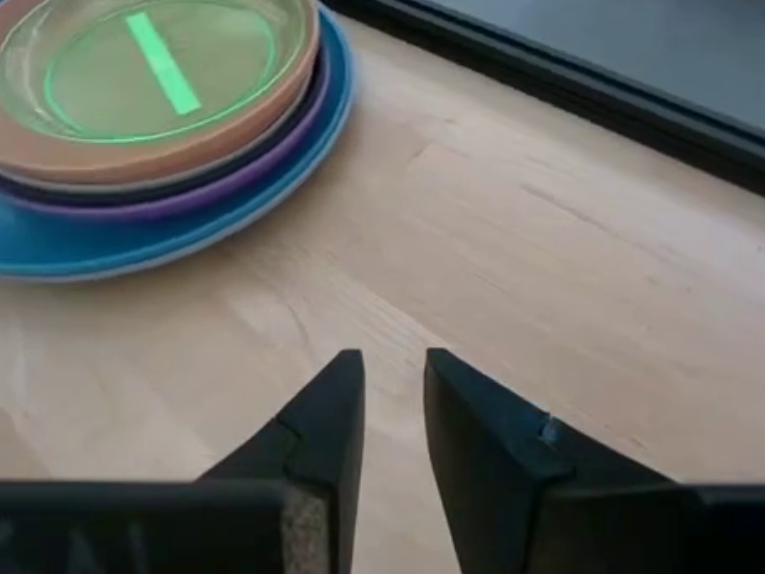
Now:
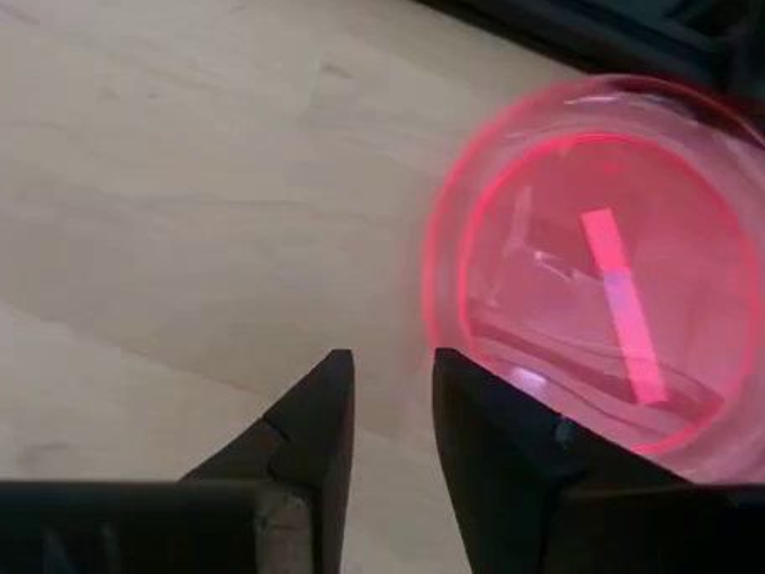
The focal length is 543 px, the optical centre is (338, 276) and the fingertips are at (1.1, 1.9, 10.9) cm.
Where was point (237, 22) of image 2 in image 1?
[763, 258]
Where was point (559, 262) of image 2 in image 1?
out of view
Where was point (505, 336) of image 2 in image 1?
out of view
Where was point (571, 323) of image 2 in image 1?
out of view
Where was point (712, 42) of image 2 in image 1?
out of view
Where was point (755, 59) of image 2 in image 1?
out of view
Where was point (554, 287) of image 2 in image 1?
out of view
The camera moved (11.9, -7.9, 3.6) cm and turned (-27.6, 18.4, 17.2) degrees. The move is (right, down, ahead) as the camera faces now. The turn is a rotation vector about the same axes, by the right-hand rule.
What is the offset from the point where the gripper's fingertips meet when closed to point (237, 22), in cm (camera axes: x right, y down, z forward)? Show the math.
Match in image 1: (763, 258)
Lens distortion: small
Corrected for the turn = (763, 258) rotated by (27.6, -18.4, -17.2) degrees = (519, -107)
Parallax in x = 519 − 237 = 282 px
Pixels from centre = 519 − 338 = 181 px
Depth = (focal length × move right − pixels from centre × move ahead) / parallax = (543 × 11.9 − 181 × 3.6) / 282 = (6461.7 − 651.6) / 282 = 5810.1 / 282 = 20.6 cm
Right of the camera = (x − centre x) × depth / focal length = (237 − 338) × 20.6 / 543 = -3.8 cm
Down from the camera = (y − centre y) × depth / focal length = (22 − 276) × 20.6 / 543 = -9.6 cm
Offset = (right, down, depth) − fingertips = (-3.8, -9.6, 20.6) − (1.1, 1.9, 10.9) = (-4.9, -11.5, 9.7) cm
Between the fingers? no
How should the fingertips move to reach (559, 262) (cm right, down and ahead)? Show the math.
Match in image 1: out of view, so can't triangulate
Estimated depth ≈ 19.4 cm
Right of the camera = (x − centre x) × depth / focal length = (559 − 338) × 19.4 / 543 = 7.9 cm
Down from the camera = (y − centre y) × depth / focal length = (262 − 276) × 19.4 / 543 = -0.5 cm
Offset = (right, down, depth) − fingertips = (7.9, -0.5, 19.4) − (1.1, 1.9, 10.9) = (6.8, -2.4, 8.5) cm
Between the fingers? no
